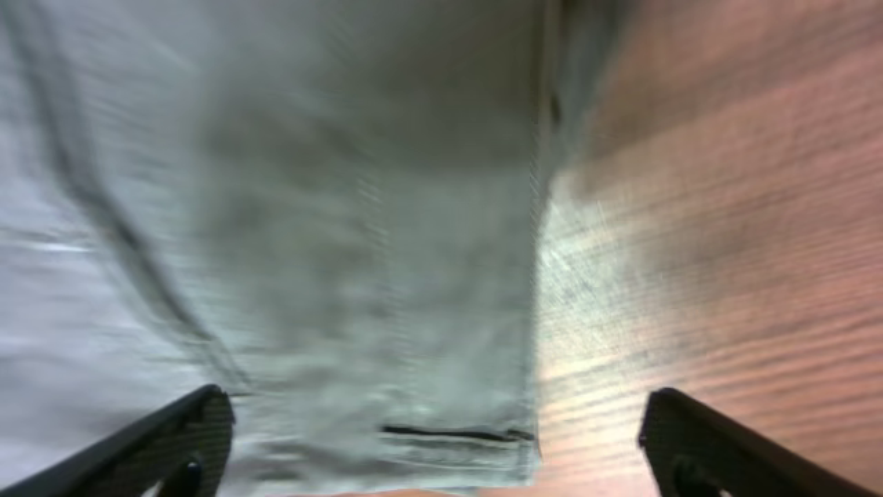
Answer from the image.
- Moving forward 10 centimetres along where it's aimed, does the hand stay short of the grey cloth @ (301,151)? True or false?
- False.
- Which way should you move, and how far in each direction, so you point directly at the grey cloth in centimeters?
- 3.8 centimetres left, then 4.4 centimetres up.
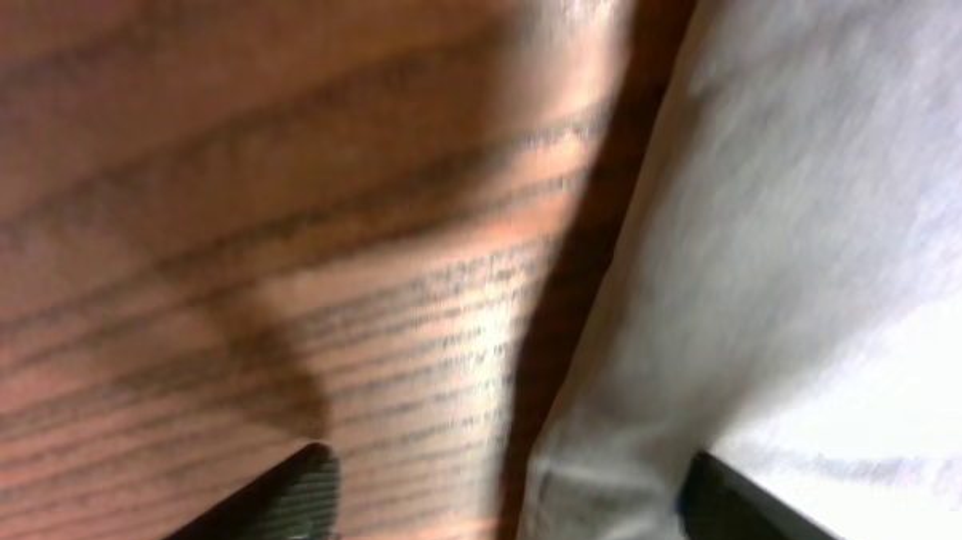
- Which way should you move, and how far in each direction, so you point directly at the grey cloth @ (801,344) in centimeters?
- 5.4 centimetres right, then 2.1 centimetres up.
